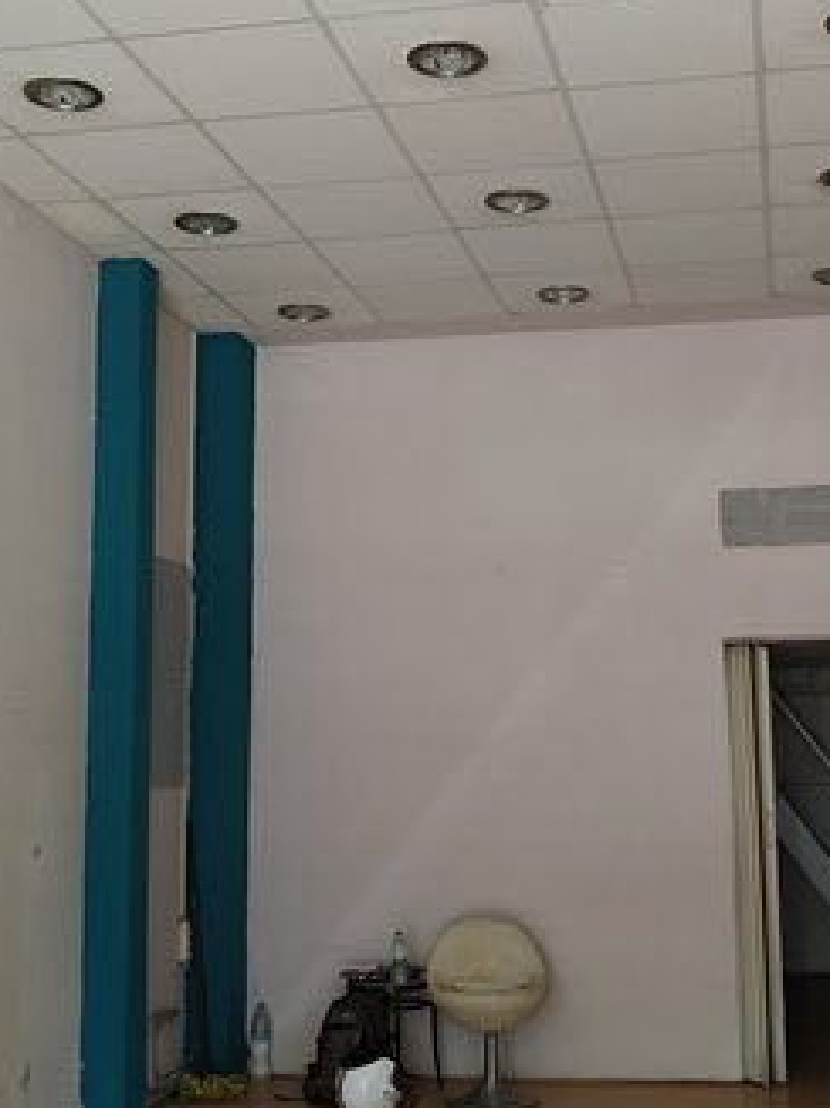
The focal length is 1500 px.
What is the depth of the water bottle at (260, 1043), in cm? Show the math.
Edges: (260, 1001), (260, 1086)
Physical size ≈ 38.0 cm
Size in the image = 1086 - 1001 = 85 px
Distance = focal length · physical size / size in the image = 1500 · 38.0 / 85 = 670.6 cm
